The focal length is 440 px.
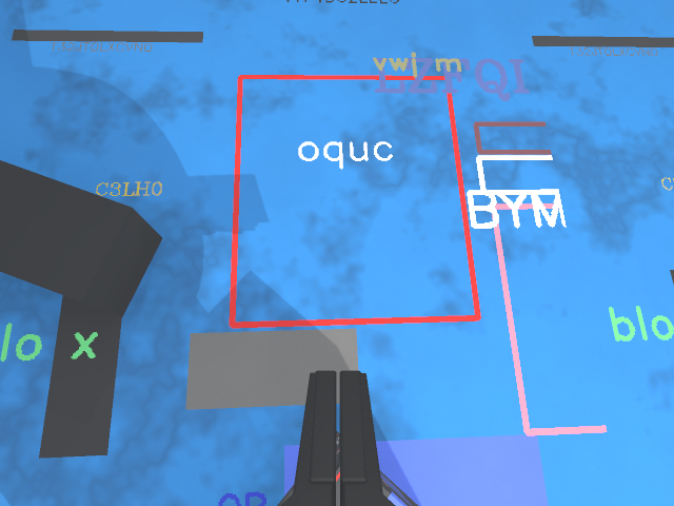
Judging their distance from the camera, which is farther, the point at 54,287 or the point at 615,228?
the point at 615,228

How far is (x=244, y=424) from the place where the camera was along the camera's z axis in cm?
21.3

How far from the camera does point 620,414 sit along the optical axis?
224 mm

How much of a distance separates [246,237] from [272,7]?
6.28 inches

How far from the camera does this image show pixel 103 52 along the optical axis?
0.271 metres

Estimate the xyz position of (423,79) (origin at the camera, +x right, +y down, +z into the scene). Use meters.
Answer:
(0.055, -0.110, 0.278)

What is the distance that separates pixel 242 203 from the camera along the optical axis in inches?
9.71

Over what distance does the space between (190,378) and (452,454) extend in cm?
13.4

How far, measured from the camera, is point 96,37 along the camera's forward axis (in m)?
0.274

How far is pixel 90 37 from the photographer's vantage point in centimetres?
27.4

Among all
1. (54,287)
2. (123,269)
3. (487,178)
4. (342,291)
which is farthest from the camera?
(487,178)

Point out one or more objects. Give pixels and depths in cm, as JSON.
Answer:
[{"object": "block", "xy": [72, 239], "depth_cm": 19.2}]

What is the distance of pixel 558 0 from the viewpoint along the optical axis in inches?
11.93

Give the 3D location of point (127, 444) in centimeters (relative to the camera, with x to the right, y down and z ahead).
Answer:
(-9.9, 9.1, 20.8)

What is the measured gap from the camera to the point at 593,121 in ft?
0.903

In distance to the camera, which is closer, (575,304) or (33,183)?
(33,183)

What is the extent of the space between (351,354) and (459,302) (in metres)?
0.065

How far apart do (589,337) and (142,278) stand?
0.239 m
